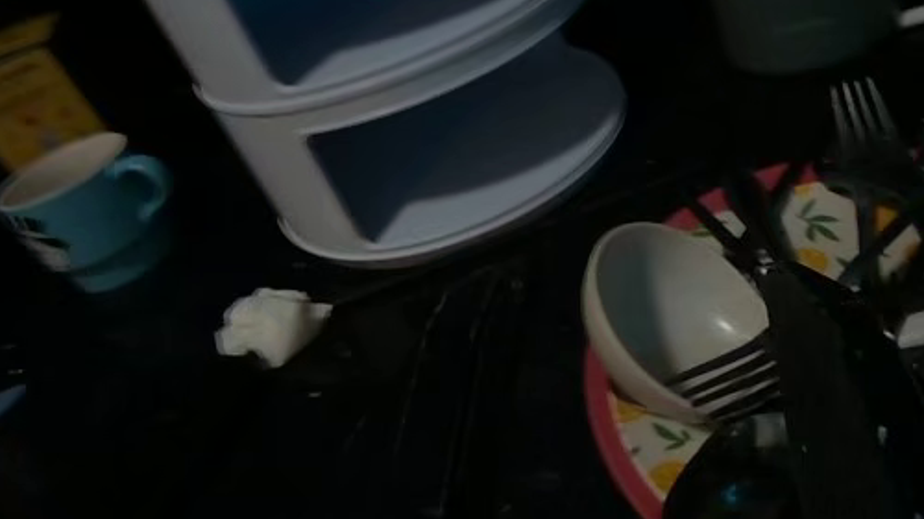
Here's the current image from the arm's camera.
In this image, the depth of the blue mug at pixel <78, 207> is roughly 45.0 centimetres.
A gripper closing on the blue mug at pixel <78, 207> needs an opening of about 10.0 centimetres.
